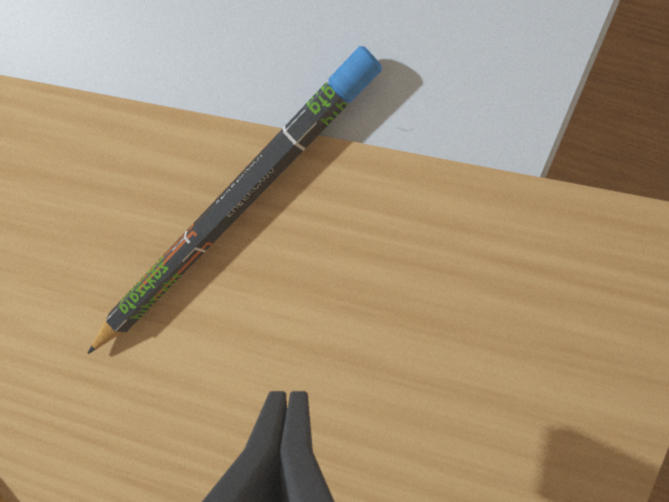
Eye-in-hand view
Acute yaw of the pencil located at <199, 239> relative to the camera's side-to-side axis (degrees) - 44 deg
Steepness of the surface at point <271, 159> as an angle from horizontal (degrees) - 1 deg
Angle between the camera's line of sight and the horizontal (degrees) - 74 deg
